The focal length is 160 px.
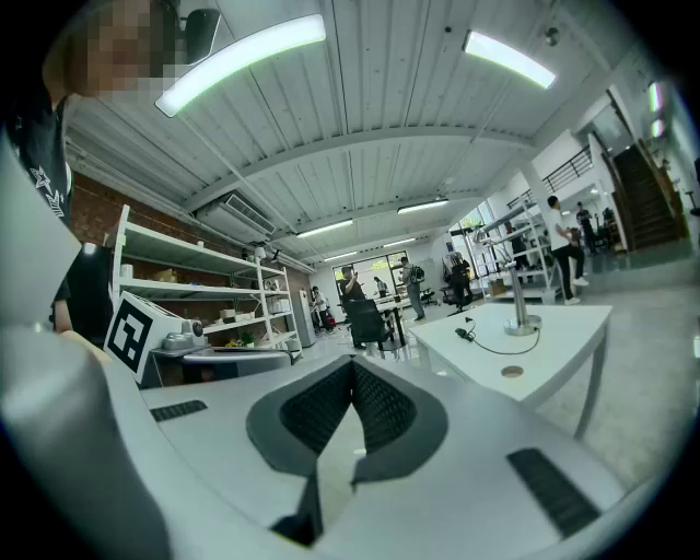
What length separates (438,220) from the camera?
480.2 cm

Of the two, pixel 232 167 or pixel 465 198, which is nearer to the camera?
pixel 232 167

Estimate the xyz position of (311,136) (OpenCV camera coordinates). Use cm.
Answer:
(-48.3, -162.8, 155.1)

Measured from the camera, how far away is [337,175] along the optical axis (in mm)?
2349

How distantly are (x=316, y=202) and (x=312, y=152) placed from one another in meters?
1.335

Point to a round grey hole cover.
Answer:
(513, 373)

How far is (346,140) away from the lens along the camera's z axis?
161.0 centimetres

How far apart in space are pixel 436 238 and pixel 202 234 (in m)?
6.068

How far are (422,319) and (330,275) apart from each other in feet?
10.012

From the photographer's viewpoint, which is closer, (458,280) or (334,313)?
(458,280)

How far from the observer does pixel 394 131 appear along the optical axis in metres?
1.588

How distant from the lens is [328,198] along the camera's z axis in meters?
2.901

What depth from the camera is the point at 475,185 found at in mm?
3099

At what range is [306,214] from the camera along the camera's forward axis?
326.1 cm

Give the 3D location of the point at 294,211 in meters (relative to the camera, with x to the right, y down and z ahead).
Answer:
(-1.142, -1.274, 3.036)

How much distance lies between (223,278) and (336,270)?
3362 millimetres

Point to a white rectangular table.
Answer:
(569, 328)

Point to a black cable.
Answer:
(469,337)

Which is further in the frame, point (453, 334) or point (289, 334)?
point (289, 334)

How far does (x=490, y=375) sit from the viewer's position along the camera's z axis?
11.65 inches
